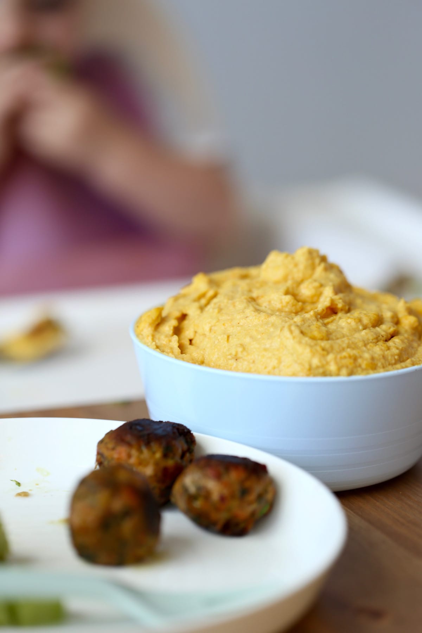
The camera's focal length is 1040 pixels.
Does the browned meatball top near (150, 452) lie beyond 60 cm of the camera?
no

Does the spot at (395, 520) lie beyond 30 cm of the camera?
yes

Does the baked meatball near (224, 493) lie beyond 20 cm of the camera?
yes

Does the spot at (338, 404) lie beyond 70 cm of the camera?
no

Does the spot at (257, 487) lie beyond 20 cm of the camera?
yes

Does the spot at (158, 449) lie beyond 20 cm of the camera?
yes

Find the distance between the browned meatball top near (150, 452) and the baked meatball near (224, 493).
approx. 3.9 cm

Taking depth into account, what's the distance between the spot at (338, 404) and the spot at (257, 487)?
approx. 5.6 cm

